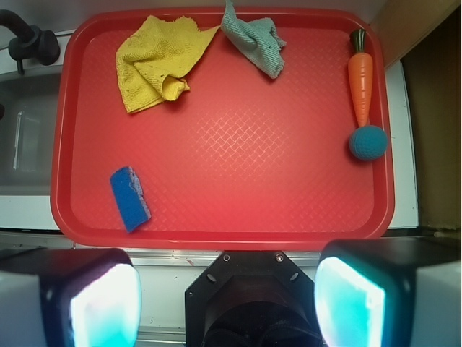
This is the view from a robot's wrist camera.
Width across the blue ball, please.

about 4.2 cm

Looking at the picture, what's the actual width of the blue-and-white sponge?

about 3.3 cm

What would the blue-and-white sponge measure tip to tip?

about 7.1 cm

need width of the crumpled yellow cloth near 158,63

about 9.1 cm

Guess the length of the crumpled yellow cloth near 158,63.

about 14.0 cm

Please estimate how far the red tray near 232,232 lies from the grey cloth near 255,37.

about 23.8 cm

